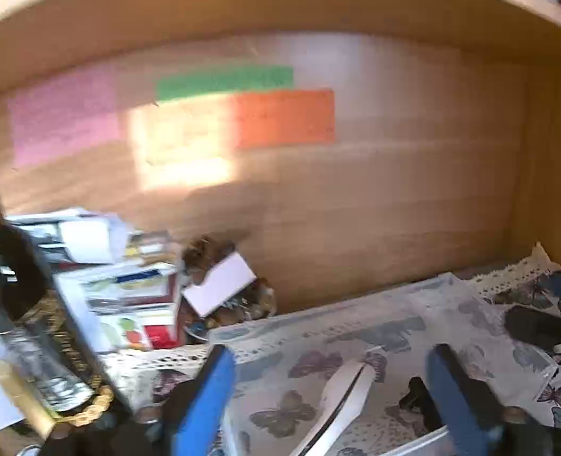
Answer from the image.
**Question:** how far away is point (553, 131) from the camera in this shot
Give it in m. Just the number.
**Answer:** 0.328

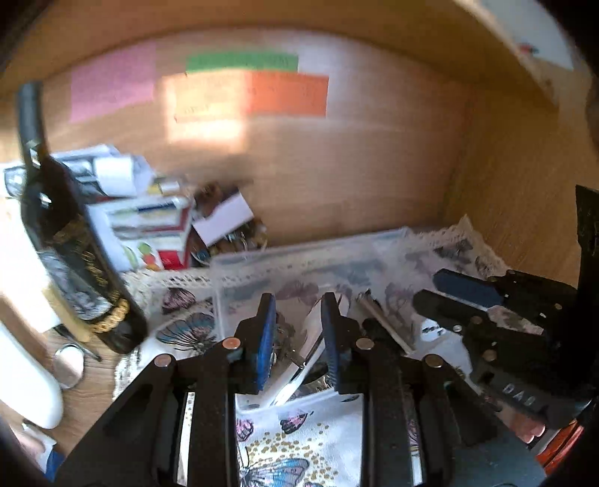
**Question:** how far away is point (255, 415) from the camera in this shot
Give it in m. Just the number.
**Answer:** 0.160

